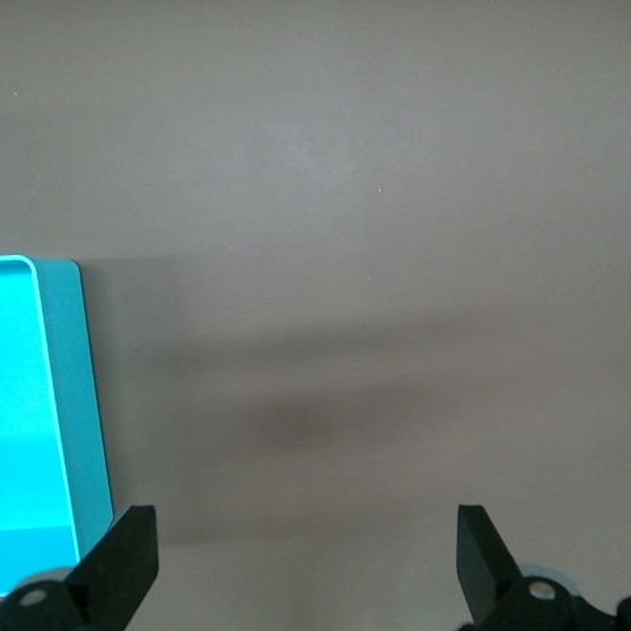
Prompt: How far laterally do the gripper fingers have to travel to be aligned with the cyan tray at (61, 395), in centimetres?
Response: 24.6 centimetres left

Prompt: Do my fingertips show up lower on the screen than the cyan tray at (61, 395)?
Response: yes

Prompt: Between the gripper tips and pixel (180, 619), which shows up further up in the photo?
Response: the gripper tips

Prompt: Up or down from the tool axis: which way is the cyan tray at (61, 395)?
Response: down

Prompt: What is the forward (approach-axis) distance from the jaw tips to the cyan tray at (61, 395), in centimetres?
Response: roughly 29.8 centimetres

